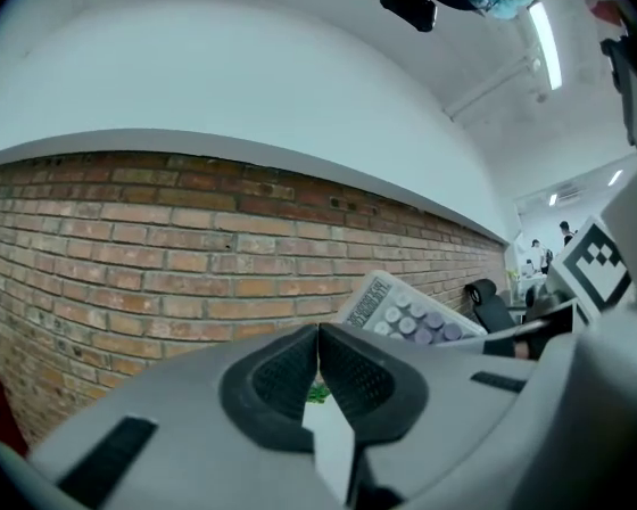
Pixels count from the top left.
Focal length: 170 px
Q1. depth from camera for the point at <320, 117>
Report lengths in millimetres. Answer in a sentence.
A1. The distance from the camera to the point at <320, 117> is 442 millimetres.

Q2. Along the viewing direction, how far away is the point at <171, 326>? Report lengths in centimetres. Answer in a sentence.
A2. The range from the camera to the point at <171, 326> is 33.0 centimetres.

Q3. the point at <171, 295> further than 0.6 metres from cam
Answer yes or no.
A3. No.

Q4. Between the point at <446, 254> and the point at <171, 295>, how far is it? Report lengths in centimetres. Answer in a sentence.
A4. The distance of the point at <171, 295> from the point at <446, 254> is about 125.0 centimetres.

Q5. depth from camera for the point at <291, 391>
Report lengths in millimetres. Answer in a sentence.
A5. The camera sees the point at <291, 391> at a depth of 75 millimetres.

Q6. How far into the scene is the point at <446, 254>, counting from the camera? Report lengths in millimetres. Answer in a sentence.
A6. The point at <446, 254> appears at a camera distance of 890 millimetres.

